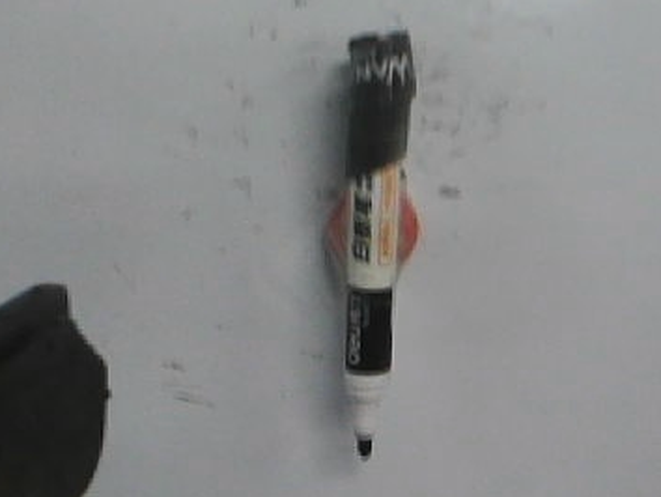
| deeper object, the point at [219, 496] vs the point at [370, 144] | The point at [219, 496] |
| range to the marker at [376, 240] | 29cm |
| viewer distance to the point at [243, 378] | 33cm |
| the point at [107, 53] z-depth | 30cm |
